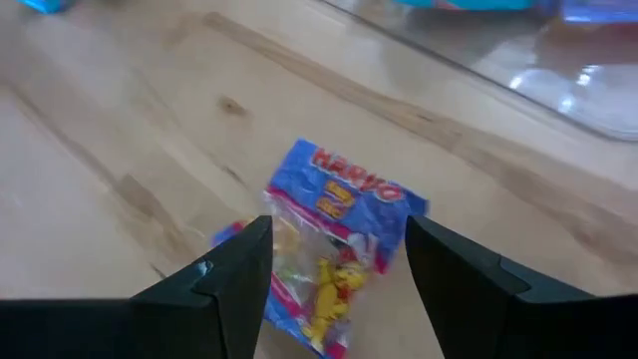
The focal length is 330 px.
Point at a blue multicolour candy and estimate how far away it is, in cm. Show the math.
Location: (334, 234)
Edge pixels: (275, 324), (363, 169)
Span in the image = √((363 - 275)² + (324 - 169)²) = 178 px
Physical span ≈ 7.1 cm
Depth = focal length · physical span / span in the image = 330 · 7.1 / 178 = 13.2 cm
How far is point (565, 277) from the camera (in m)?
0.117
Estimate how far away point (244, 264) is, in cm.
7.0
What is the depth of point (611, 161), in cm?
13.0
